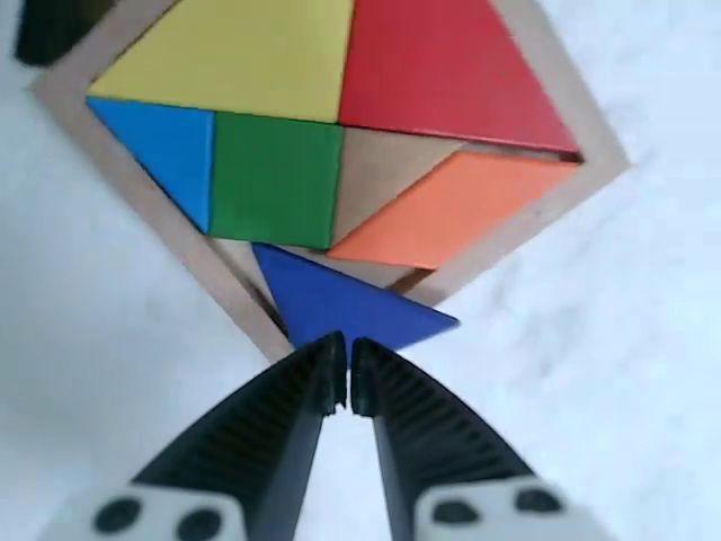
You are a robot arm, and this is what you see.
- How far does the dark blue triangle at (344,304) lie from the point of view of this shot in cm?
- 16.6 centimetres
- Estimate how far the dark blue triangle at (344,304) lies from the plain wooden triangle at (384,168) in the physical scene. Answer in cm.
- 4.5 centimetres
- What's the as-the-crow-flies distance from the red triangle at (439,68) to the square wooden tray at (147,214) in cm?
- 10.0 centimetres
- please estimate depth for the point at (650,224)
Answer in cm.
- 17.0 centimetres
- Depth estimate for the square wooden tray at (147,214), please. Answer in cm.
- 16.1 centimetres
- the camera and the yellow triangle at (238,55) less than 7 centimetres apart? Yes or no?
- no
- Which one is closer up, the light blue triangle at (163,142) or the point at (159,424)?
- the light blue triangle at (163,142)
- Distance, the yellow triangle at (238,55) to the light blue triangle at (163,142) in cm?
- 3.4 centimetres
